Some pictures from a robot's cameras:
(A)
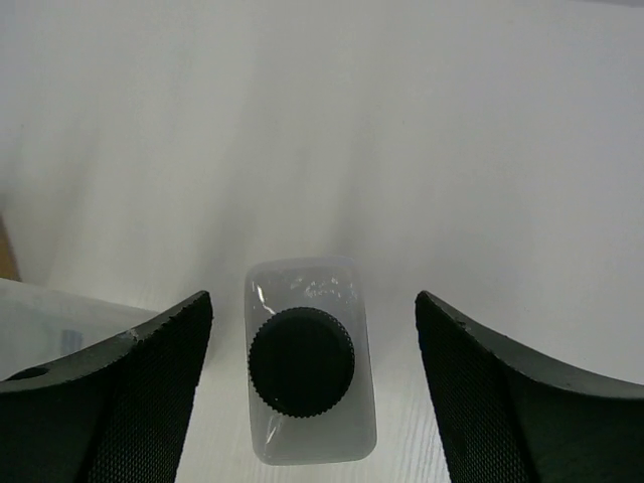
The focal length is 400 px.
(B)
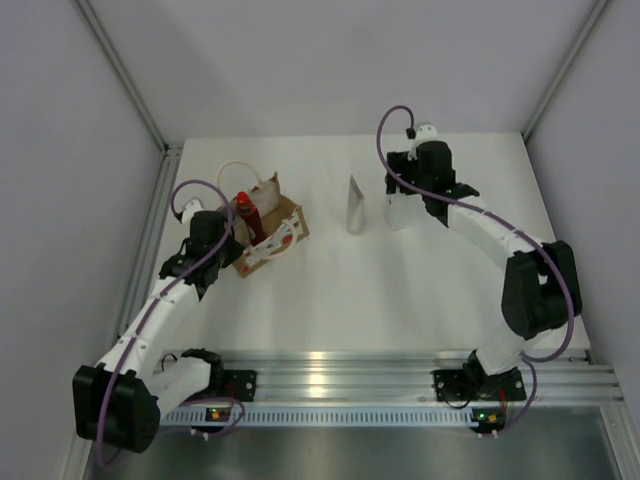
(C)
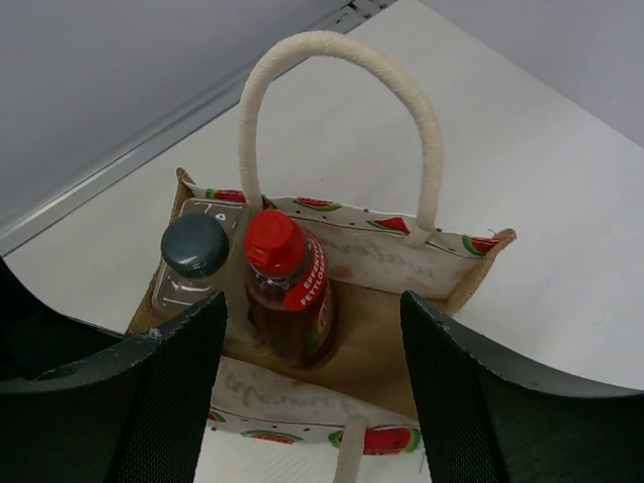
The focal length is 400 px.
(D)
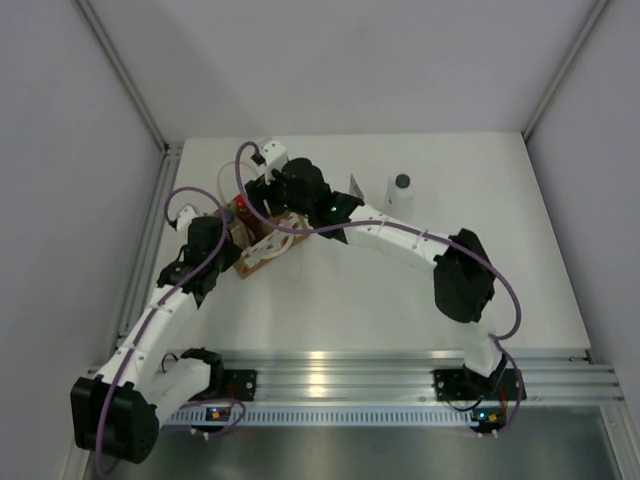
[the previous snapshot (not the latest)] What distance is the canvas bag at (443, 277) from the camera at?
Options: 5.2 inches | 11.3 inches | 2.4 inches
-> 11.3 inches
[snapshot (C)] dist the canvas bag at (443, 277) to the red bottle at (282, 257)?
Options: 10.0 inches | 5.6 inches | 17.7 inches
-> 5.6 inches
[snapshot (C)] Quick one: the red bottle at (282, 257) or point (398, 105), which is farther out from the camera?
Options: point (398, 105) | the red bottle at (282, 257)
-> point (398, 105)
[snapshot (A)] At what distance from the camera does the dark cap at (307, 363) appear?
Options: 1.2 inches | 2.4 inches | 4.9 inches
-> 4.9 inches
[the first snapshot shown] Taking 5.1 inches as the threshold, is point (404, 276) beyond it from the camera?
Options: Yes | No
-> Yes
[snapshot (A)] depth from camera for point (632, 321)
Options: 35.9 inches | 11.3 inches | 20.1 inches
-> 11.3 inches
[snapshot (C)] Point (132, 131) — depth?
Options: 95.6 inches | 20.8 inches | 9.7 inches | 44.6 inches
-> 20.8 inches
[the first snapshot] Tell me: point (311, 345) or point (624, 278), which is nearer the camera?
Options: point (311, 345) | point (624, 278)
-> point (311, 345)
